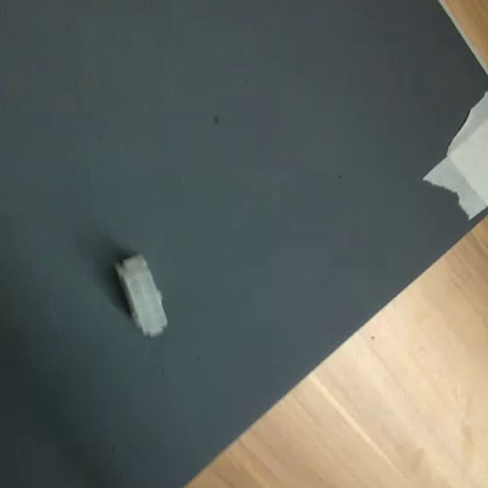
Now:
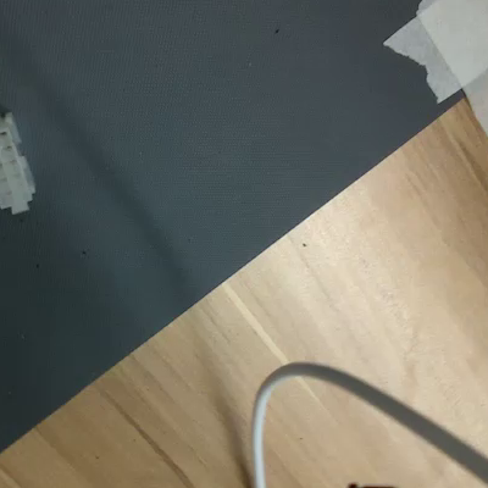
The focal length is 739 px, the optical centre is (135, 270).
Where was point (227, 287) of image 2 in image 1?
[313, 377]
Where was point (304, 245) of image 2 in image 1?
[372, 338]
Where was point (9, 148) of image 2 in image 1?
[149, 287]
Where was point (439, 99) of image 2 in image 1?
[470, 216]
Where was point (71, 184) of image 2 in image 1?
[187, 306]
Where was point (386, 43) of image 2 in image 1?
[424, 178]
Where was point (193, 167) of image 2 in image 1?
[281, 284]
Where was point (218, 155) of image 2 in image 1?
[300, 273]
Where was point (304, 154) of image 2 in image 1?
[367, 267]
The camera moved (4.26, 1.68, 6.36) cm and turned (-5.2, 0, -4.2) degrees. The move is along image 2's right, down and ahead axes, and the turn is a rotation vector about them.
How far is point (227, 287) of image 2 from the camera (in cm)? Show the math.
In image 1: (313, 377)
Lens distortion: small
Without the rotation = (313, 377) rotated by (5.2, 0, 4.2) degrees = (305, 322)
Disparity in x = 305 − 227 = 78 px
Pixels from centre = 305 − 135 = 170 px
Depth = (focal length × move right − pixels from centre × move ahead) ÷ disparity = (739 × 4.26 − 170 × 6.36) ÷ 78 = (3148.14 − 1081.2) ÷ 78 = 2066.94 ÷ 78 = 26.5 cm
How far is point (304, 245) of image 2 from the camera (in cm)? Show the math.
In image 1: (372, 338)
Lens distortion: small
Without the rotation = (372, 338) rotated by (5.2, 0, 4.2) degrees = (368, 288)
Disparity in x = 368 − 304 = 64 px
Pixels from centre = 368 − 135 = 233 px
Depth = (focal length × move right − pixels from centre × move ahead) ÷ disparity = (739 × 4.26 − 233 × 6.36) ÷ 64 = (3148.14 − 1481.88) ÷ 64 = 1666.26 ÷ 64 = 26.0 cm
